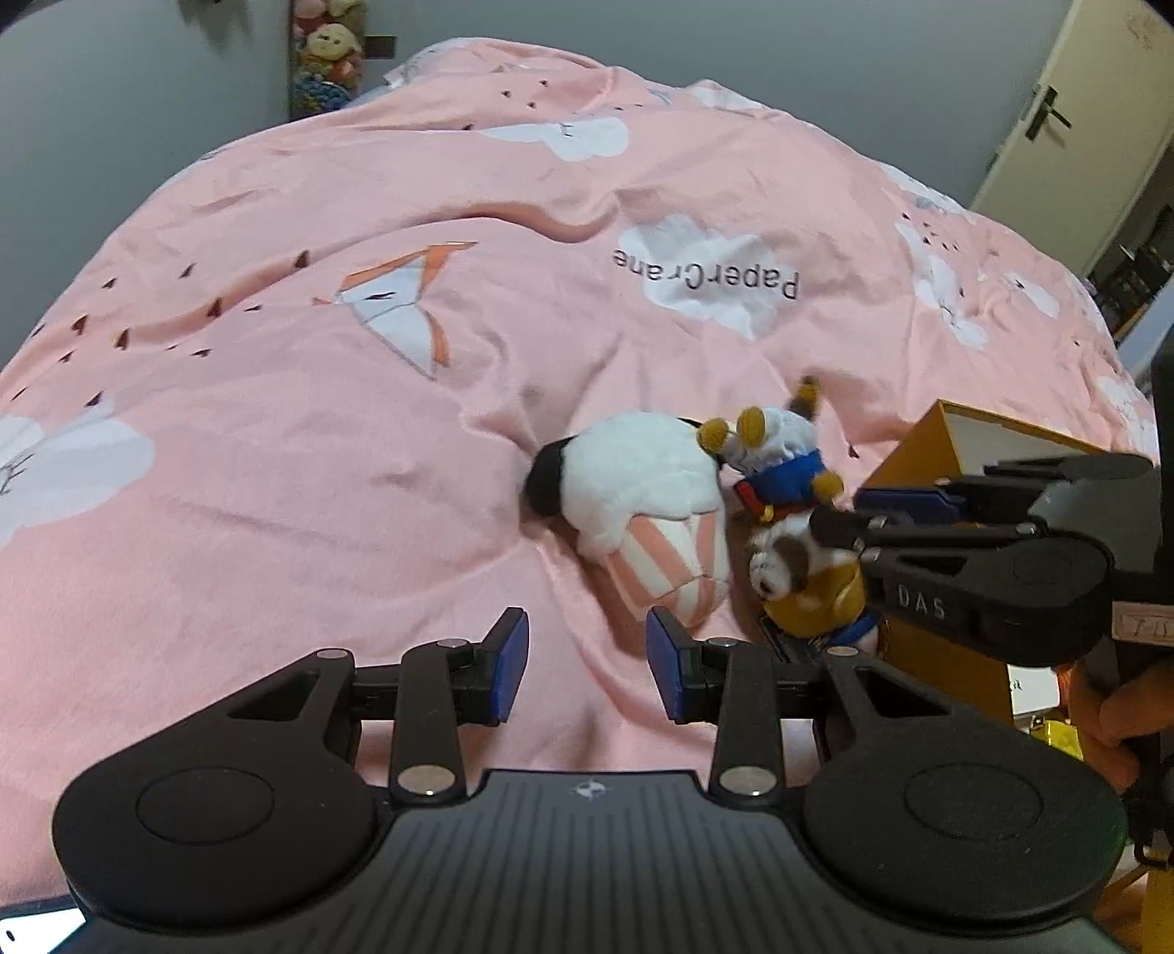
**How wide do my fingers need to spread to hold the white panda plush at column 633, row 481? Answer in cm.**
Something like 9.6 centimetres.

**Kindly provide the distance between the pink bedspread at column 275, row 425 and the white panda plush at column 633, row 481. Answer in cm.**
Somewhere around 15.1 centimetres.

